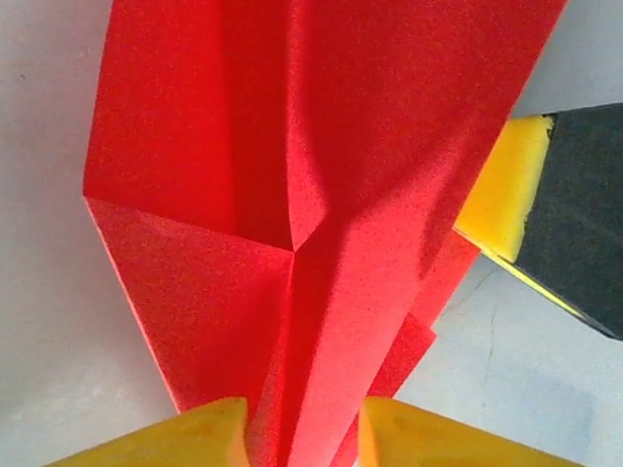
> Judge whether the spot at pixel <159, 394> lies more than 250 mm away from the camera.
no
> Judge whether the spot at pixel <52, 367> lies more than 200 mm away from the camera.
no
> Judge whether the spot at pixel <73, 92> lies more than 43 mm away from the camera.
yes
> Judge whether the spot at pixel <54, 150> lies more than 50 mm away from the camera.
yes
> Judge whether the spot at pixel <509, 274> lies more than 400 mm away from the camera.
no
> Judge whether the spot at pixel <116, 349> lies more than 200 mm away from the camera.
no
